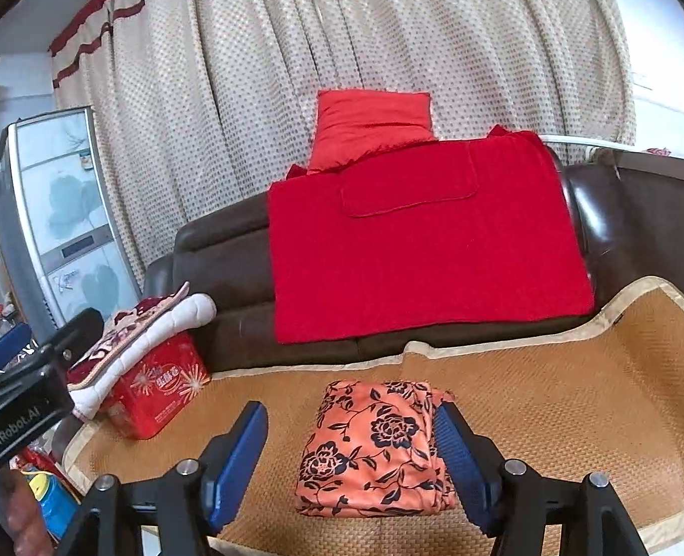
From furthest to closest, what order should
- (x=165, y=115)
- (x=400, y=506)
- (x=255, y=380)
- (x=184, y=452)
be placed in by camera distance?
(x=165, y=115) > (x=255, y=380) > (x=184, y=452) > (x=400, y=506)

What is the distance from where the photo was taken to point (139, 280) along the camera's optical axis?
133.3cm

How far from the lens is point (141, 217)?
1.26 m

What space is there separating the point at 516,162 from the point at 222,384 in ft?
3.45

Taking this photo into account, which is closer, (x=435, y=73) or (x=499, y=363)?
(x=499, y=363)

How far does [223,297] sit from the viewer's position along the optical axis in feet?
3.07

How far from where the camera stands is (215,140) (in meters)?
1.13

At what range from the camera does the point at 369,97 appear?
96.7 centimetres

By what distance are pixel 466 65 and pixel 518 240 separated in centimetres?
72.1

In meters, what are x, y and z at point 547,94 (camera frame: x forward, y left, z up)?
(0.807, -0.749, 0.723)

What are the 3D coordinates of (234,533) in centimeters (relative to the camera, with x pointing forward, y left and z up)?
(35.4, 18.3, -41.2)

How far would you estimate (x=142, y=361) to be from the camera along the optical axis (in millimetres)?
637

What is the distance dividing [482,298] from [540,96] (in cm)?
85.4

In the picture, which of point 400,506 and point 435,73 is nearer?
point 400,506

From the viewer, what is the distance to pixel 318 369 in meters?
0.77

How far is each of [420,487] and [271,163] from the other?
117.9cm

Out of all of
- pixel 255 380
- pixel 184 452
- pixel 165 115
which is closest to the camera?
pixel 184 452

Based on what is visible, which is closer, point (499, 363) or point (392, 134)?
point (499, 363)

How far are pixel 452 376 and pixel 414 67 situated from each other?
1055 mm

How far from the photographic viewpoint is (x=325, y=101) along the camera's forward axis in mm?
1017

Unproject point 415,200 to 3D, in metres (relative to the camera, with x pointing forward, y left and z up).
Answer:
(0.802, -0.196, 0.213)

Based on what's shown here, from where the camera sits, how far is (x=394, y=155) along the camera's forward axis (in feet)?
2.77

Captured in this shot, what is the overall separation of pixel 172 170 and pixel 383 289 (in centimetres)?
108.6
